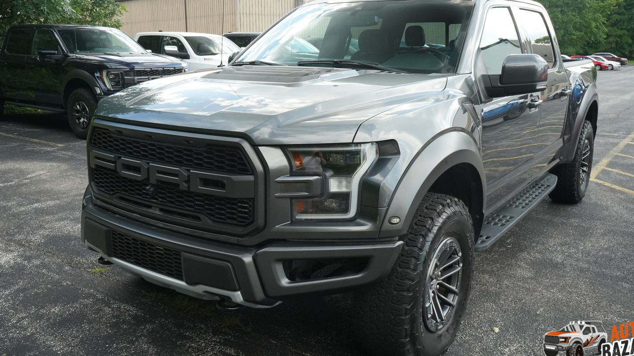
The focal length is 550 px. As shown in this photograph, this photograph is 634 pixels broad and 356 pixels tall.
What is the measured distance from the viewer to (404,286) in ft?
7.76

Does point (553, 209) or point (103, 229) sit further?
point (553, 209)

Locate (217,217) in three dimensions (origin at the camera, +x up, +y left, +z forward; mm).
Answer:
(-168, 426, 2344)

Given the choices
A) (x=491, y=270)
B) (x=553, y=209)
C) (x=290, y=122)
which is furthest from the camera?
(x=553, y=209)

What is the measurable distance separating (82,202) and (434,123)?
1.90 meters

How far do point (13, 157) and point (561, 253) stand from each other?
23.6ft

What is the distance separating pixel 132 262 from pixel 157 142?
2.00ft

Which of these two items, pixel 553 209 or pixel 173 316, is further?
pixel 553 209

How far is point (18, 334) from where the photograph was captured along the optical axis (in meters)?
2.98

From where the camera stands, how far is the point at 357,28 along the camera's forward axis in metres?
3.64

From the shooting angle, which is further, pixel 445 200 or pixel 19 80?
pixel 19 80

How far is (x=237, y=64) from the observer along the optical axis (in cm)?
382

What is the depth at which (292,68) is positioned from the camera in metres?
3.33

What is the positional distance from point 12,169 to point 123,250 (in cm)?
529

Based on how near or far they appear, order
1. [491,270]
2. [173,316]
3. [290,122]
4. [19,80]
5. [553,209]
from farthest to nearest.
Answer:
1. [19,80]
2. [553,209]
3. [491,270]
4. [173,316]
5. [290,122]

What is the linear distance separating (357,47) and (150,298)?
2077 millimetres

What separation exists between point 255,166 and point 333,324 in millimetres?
1330

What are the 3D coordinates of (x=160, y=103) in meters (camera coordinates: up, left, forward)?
(0.36, 0.75, 2.63)

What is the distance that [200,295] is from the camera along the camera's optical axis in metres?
2.43

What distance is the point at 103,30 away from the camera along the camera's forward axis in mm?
10251

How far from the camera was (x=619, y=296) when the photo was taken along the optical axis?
3586mm

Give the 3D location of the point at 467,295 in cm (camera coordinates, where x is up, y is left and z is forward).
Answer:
(-63, -81, 296)

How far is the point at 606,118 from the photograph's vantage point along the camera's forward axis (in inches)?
539
